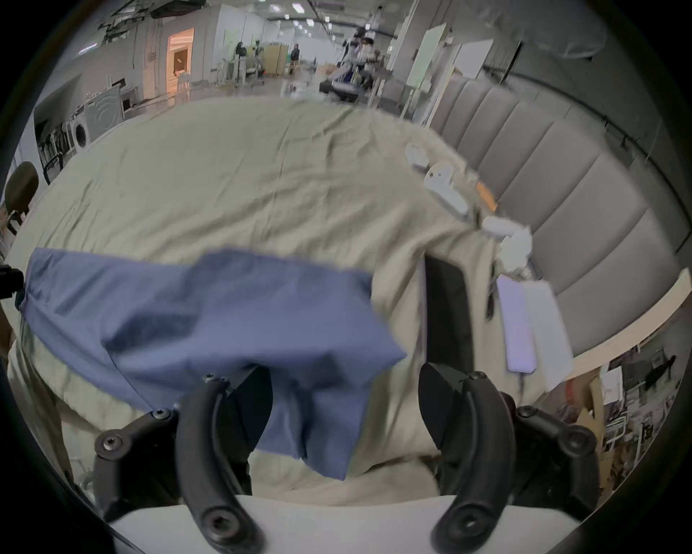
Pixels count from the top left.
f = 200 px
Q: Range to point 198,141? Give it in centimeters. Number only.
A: 31.1
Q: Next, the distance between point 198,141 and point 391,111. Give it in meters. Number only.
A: 4.449
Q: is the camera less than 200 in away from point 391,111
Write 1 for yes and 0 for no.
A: 1
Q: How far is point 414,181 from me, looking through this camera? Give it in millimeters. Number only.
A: 396
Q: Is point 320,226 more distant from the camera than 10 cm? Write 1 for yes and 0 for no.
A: 1
